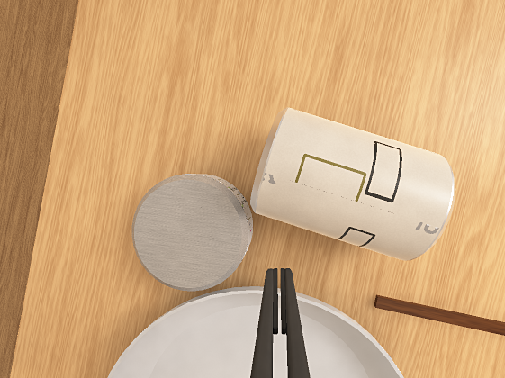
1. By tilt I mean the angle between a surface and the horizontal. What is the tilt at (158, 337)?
33 deg
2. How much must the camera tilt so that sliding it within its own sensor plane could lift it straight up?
82 deg
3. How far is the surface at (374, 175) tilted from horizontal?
12 deg
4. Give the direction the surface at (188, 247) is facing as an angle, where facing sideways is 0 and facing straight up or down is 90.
90 deg
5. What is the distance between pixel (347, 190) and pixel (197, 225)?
0.11 m
